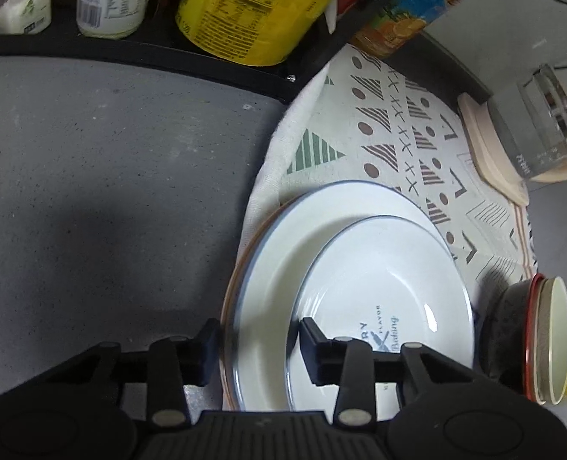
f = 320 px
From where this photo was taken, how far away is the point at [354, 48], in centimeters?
31.2 cm

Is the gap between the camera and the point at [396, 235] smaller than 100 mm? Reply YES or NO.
NO

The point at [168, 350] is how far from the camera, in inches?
3.4 in

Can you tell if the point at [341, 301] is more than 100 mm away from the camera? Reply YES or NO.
YES

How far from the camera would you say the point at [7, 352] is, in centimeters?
11.2 cm

